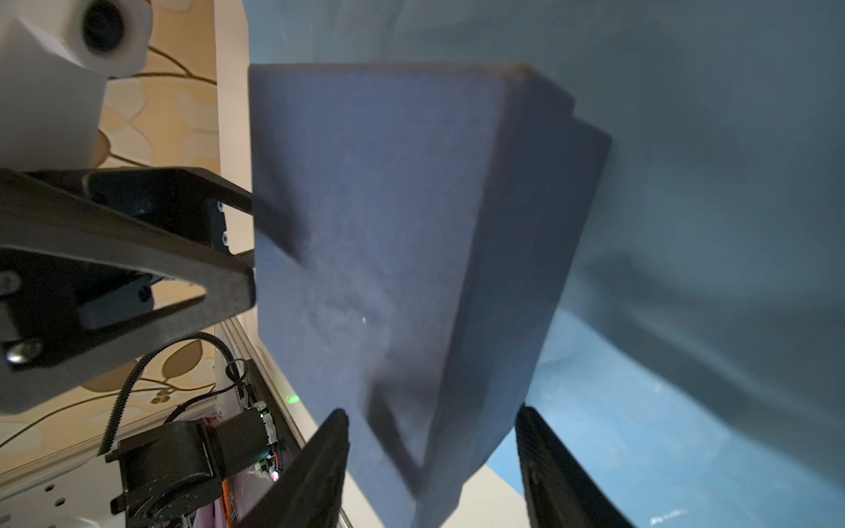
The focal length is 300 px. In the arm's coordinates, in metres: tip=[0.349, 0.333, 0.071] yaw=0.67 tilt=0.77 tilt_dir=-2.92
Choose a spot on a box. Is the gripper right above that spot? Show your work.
Box: at (388, 273)
Where the gripper would land: (428, 428)
Gap right in the picture ~ -0.001 m
Gap up in the picture ~ 0.049 m
Picture right, in the arm's axes = (cos(yaw), sin(yaw)) = (cos(0.67), sin(0.67)) = (0.784, 0.621)
Picture up, in the arm's axes = (-sin(yaw), cos(yaw)) = (-0.621, 0.784)
Move = gap right * picture right + gap up * picture up = -0.001 * (0.784, 0.621) + 0.049 * (-0.621, 0.784) = (-0.031, 0.038) m
New position = tip + move = (0.349, 0.333) + (-0.031, 0.038) = (0.318, 0.371) m
Distance to move = sqrt((-0.031)**2 + 0.038**2) = 0.049 m
Lined up (within 0.02 m)? 0.049 >= 0.02, so no
